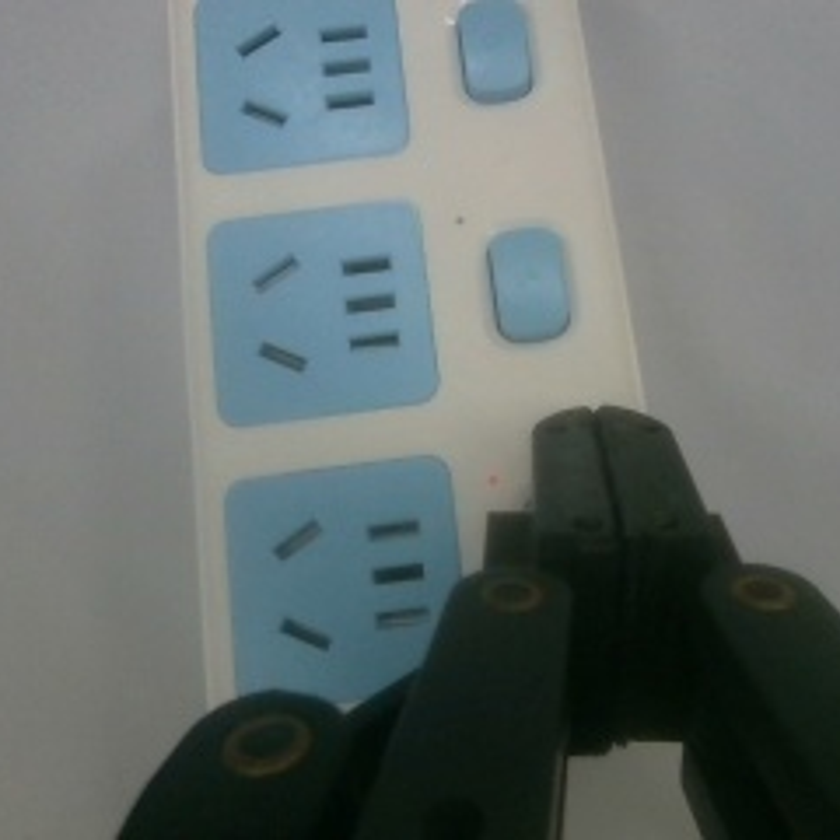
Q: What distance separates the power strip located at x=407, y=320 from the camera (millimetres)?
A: roughly 120 millimetres
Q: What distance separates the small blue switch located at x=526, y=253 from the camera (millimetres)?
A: roughly 121 millimetres
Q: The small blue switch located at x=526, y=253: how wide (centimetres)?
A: roughly 1.1 centimetres
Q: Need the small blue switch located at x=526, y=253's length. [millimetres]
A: roughly 18 millimetres
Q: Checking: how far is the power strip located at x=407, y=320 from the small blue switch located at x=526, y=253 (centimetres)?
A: roughly 2.2 centimetres
